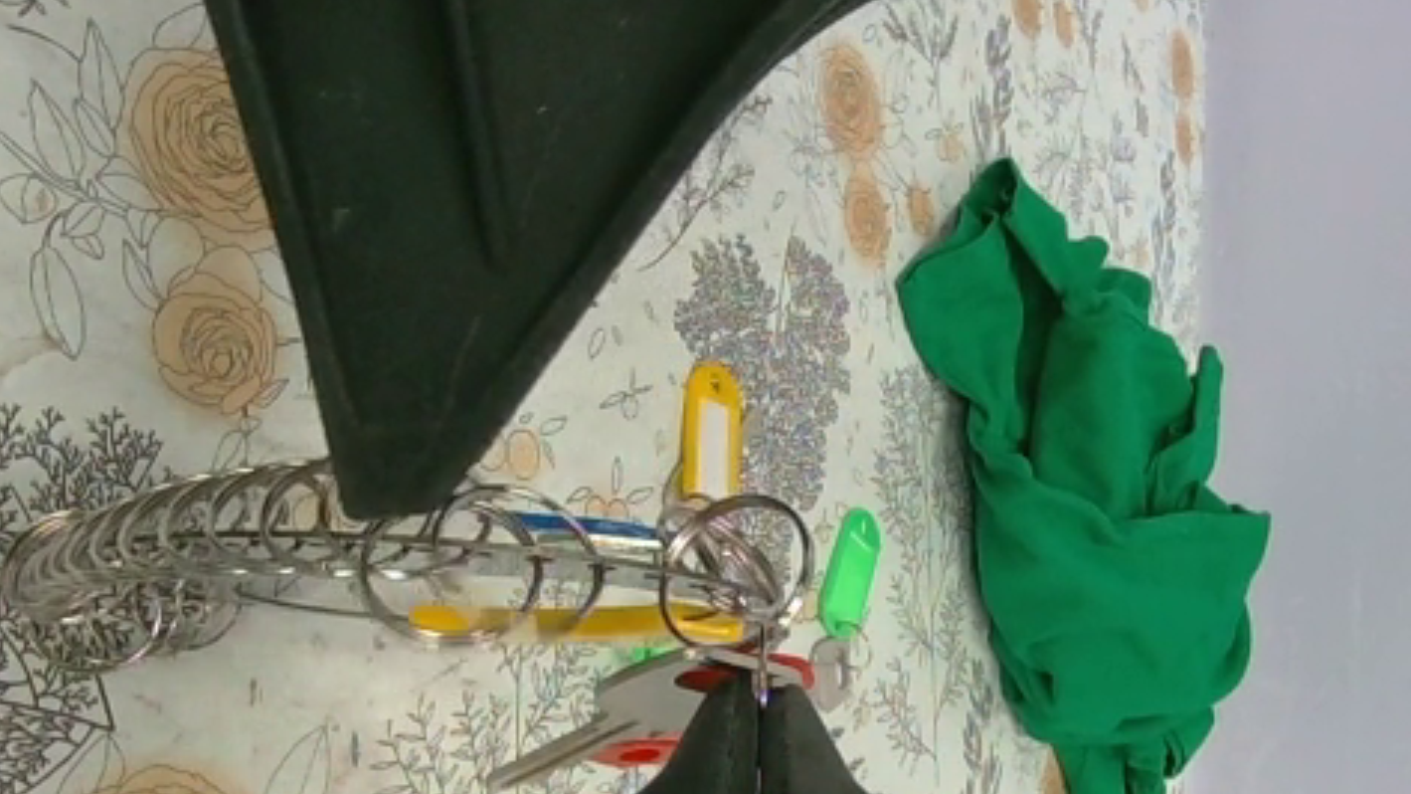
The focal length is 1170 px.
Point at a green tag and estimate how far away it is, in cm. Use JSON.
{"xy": [857, 544], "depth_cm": 41.3}
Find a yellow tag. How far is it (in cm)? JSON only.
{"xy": [711, 404], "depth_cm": 35.1}
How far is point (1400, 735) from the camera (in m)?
0.637
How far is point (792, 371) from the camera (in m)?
0.386
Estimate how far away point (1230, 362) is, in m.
0.702
